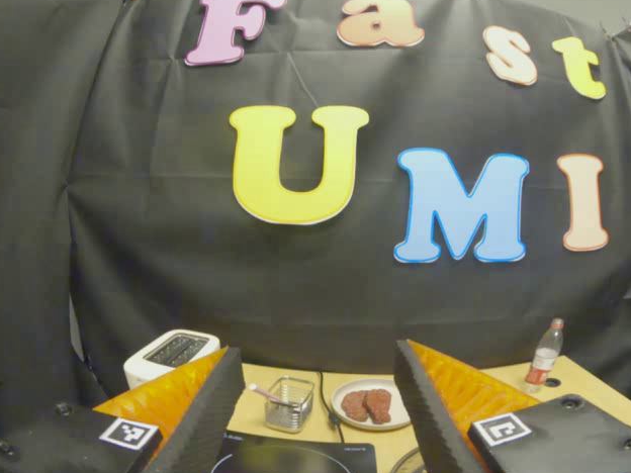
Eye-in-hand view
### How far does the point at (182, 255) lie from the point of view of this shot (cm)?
81.3 cm

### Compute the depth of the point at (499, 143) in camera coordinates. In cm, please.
74.4 cm

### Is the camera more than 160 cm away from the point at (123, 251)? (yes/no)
No

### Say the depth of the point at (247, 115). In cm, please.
78.3 cm

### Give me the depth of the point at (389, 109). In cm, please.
76.4 cm

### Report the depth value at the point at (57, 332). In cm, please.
69.1 cm

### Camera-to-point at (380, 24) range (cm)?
75.7 cm

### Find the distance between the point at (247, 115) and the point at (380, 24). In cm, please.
52.1 cm

